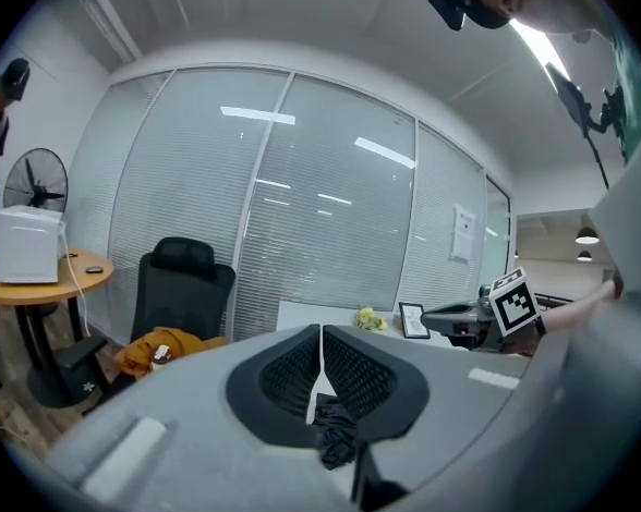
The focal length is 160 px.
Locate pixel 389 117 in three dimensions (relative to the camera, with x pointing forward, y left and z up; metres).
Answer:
(1.022, -0.570, 1.130)

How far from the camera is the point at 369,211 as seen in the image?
1.035m

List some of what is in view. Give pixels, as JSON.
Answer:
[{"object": "umbrella", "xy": [335, 435]}]

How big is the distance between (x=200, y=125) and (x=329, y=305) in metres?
1.497

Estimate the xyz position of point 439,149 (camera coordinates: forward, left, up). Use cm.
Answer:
(114.4, -111.1, 97.0)

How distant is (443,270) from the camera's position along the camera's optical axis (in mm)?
1205

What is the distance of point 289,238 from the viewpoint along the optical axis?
0.954 m

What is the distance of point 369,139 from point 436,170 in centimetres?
67.9

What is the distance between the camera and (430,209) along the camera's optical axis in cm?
113.7

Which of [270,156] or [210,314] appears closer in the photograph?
[210,314]

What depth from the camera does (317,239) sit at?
3.231 ft

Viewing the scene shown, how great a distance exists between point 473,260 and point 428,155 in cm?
111.8

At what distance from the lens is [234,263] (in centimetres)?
89.6

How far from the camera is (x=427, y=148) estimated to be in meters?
1.112

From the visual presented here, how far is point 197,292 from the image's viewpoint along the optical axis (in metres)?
0.718

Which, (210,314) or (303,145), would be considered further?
(303,145)

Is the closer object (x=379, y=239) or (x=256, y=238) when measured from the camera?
(x=256, y=238)

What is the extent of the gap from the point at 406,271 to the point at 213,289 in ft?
4.055
